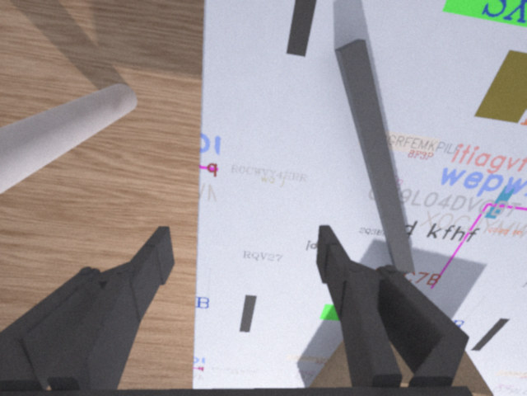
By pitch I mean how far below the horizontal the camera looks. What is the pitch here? 59 deg
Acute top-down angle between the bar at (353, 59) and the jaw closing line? 66 deg
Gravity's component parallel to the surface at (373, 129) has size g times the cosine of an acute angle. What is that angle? 90 deg
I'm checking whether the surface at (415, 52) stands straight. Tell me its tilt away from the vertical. 90 deg
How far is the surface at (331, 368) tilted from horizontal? 90 deg
